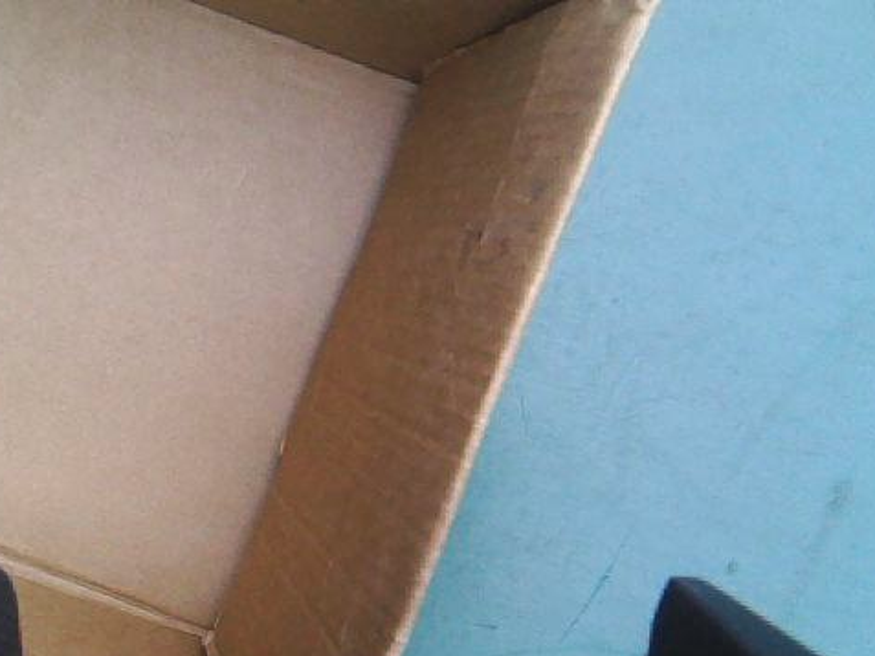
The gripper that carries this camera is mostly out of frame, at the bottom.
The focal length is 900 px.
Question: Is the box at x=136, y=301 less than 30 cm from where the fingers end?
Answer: Yes.

